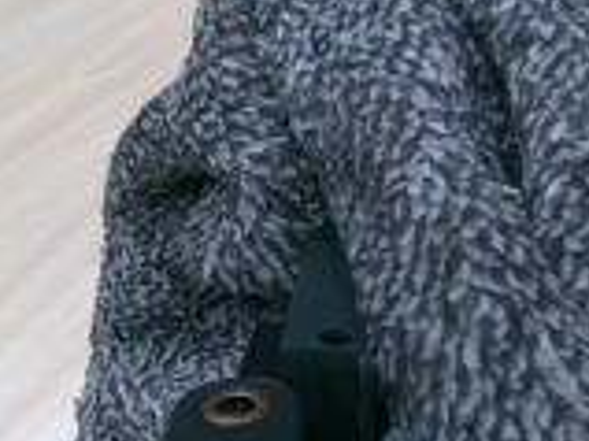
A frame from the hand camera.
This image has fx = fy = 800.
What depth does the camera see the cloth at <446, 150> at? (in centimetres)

8.1 cm

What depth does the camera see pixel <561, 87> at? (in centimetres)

8.2 cm

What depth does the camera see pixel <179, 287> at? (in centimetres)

10.9 cm

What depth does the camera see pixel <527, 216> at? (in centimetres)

7.9 cm

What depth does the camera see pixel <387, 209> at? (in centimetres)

8.1 cm

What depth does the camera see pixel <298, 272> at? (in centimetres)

9.8 cm

